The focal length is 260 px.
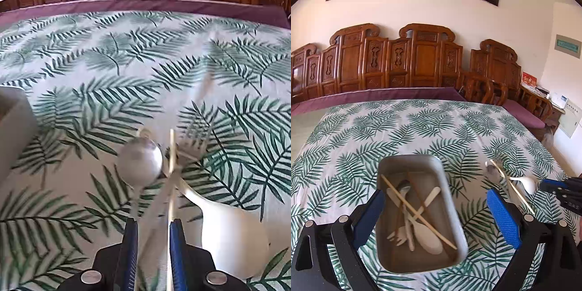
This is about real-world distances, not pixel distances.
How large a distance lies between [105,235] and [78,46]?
1.299 feet

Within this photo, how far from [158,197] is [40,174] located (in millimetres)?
127

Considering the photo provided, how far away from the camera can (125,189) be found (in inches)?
9.37

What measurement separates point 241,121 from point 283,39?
319 millimetres

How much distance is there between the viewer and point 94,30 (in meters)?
0.534

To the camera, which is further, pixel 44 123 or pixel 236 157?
pixel 44 123

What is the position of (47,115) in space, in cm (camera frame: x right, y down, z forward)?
(-12.9, -4.1, 32.7)

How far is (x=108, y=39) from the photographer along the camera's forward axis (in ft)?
1.587

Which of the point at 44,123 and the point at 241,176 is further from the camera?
the point at 44,123

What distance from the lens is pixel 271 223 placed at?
200mm

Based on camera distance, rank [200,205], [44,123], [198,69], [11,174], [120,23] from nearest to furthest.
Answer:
[200,205] → [11,174] → [44,123] → [198,69] → [120,23]

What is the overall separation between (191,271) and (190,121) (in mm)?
229

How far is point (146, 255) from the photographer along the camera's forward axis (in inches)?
7.55

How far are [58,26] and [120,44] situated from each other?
0.828ft

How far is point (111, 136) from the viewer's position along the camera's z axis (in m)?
0.288

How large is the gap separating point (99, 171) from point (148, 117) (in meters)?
0.092

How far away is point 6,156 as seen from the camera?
0.258 metres

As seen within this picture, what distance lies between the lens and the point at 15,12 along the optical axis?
1.295 m

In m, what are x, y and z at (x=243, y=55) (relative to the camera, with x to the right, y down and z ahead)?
(0.166, -0.157, 0.408)

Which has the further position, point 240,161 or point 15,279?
point 240,161

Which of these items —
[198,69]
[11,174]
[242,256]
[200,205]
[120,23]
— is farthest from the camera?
[120,23]

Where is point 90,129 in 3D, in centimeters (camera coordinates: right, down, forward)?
(-6.4, -1.9, 30.0)

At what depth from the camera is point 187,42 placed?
448 mm
